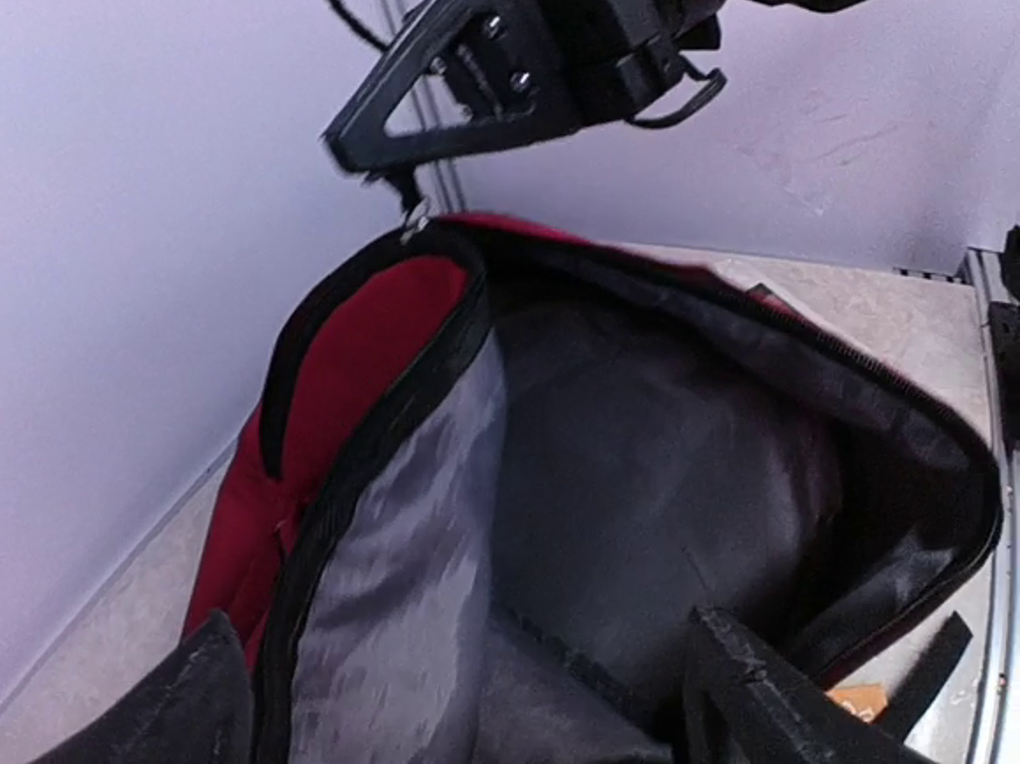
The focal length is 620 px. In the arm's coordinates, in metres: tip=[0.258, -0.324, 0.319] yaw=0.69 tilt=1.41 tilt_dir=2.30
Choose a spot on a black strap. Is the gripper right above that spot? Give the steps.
Black strap: at (920, 689)
Spot straight below the gripper: below the picture
Gap right in the picture ~ 0.215 m
Gap up in the picture ~ 0.044 m
Picture right, in the arm's axes = (cos(yaw), sin(yaw)) = (cos(0.69), sin(0.69)) = (0.771, 0.637)
Picture up, in the arm's axes = (-sin(yaw), cos(yaw)) = (-0.637, 0.771)
Move = gap right * picture right + gap up * picture up = 0.215 * (0.771, 0.637) + 0.044 * (-0.637, 0.771) = (0.138, 0.171) m
New position = tip + move = (0.258, -0.324) + (0.138, 0.171) = (0.396, -0.153) m
Distance to move = sqrt(0.138**2 + 0.171**2) = 0.220 m
Lined up (within 0.02 m)? 0.220 >= 0.02, so no
